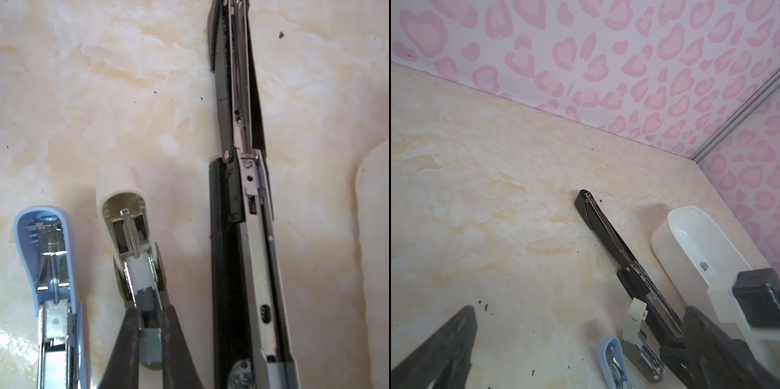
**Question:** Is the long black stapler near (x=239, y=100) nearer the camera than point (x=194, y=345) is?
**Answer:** no

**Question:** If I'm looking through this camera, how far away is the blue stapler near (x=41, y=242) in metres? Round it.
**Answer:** 0.10

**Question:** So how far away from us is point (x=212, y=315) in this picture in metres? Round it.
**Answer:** 0.14

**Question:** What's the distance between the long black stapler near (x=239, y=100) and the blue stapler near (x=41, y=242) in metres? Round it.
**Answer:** 0.15

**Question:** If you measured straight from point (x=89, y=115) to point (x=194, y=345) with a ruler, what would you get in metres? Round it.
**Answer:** 0.17

